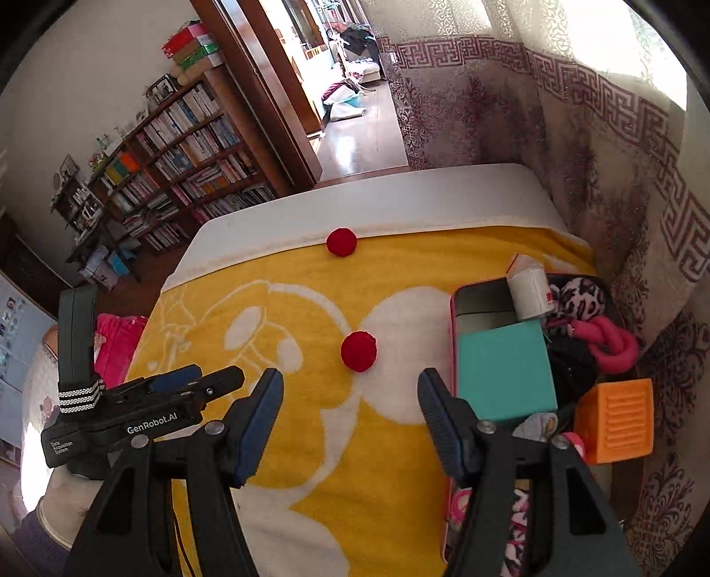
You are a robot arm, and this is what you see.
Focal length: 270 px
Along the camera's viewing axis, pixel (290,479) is 233 mm out.
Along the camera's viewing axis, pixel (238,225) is 557 mm out.
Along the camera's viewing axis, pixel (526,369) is 168 mm out.
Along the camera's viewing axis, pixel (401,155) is 1764 mm out.
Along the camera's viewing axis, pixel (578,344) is 155 mm out.
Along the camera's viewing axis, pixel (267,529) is 202 mm out.
